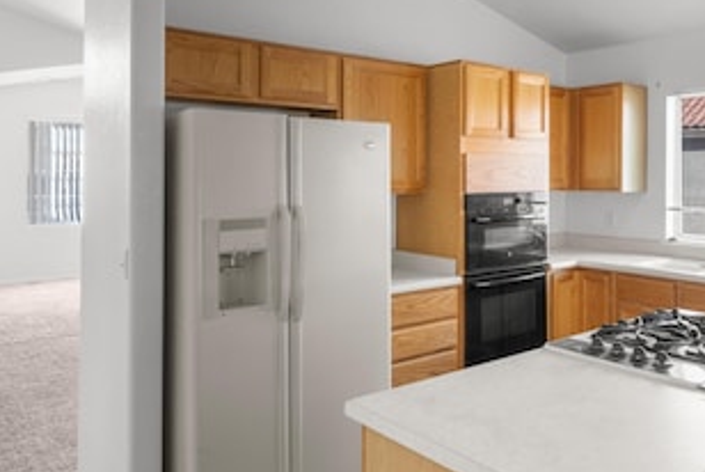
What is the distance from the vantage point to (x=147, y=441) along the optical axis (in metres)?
2.75

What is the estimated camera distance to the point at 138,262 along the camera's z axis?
8.71 ft

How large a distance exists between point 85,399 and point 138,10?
5.72 ft

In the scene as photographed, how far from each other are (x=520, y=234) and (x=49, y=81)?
712 centimetres

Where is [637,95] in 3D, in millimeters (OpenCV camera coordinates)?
(2009, -988, 4345)

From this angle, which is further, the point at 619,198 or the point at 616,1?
the point at 619,198

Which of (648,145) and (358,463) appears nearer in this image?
(358,463)

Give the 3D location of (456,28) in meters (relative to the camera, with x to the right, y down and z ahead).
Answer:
(0.72, -1.42, 4.39)

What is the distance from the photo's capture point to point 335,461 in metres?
3.13

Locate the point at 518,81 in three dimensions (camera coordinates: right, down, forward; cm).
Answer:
(105, -98, 402)

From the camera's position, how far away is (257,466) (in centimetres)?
291

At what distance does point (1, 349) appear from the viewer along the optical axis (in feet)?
19.9

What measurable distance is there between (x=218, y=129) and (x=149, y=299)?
0.68 meters

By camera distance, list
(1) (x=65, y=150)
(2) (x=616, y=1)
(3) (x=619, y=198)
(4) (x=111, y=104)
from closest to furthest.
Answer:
(4) (x=111, y=104), (2) (x=616, y=1), (3) (x=619, y=198), (1) (x=65, y=150)

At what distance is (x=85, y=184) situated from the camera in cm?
326

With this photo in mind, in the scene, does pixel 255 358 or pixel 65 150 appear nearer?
pixel 255 358

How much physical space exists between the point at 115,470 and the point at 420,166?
218 cm

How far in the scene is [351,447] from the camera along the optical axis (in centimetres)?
316

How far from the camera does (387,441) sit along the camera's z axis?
64.6 inches

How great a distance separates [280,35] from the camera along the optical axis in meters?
3.76

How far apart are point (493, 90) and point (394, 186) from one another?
84 centimetres

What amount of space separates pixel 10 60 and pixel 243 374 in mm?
5719

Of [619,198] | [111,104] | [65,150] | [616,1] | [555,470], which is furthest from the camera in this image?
[65,150]
